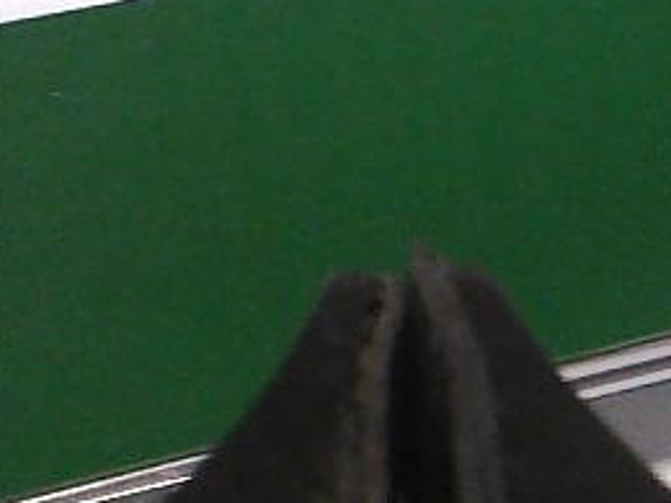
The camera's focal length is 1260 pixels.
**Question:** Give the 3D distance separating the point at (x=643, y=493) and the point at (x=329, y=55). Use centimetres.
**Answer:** ~29.5 centimetres

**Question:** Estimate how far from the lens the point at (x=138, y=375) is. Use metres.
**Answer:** Estimated at 0.311 metres.

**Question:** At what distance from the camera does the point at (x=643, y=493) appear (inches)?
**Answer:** It's roughly 3.1 inches from the lens.

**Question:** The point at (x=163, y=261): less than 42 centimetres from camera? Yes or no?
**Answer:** yes

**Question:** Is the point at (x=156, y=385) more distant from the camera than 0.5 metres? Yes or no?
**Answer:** no

